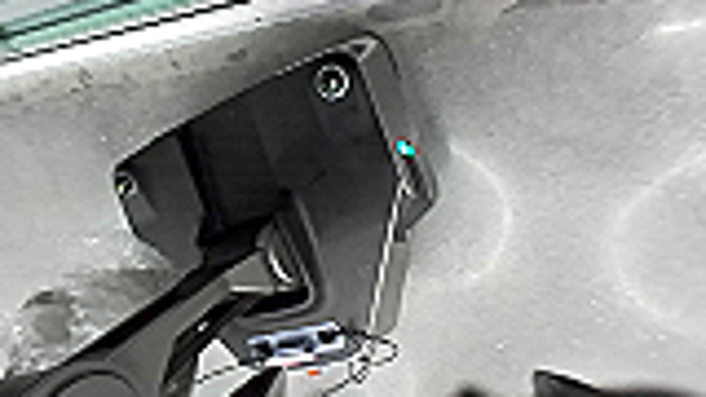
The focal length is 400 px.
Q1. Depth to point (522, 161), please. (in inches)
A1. 34.6 inches.

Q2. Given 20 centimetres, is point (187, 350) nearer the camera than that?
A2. nope

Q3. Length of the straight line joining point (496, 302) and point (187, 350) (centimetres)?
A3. That's roughly 72.2 centimetres.

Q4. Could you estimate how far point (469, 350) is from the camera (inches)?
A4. The depth is 40.4 inches.

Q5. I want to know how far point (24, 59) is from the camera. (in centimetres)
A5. It's about 123.9 centimetres away.

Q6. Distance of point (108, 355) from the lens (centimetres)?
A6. It's 35.6 centimetres away.

